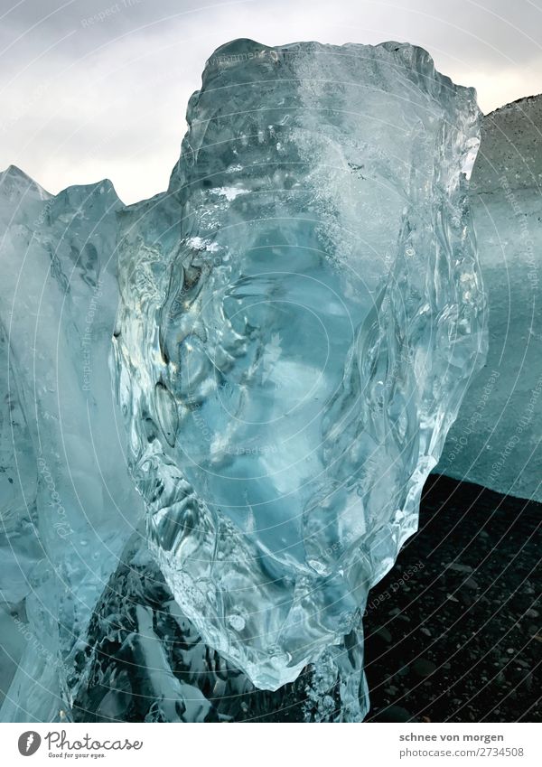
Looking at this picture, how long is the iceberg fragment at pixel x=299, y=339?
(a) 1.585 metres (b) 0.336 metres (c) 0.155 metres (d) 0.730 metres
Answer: (d) 0.730 metres
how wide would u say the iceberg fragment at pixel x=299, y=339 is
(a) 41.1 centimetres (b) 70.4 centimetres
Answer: (a) 41.1 centimetres
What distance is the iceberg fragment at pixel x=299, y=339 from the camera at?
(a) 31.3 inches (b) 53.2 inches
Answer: (b) 53.2 inches
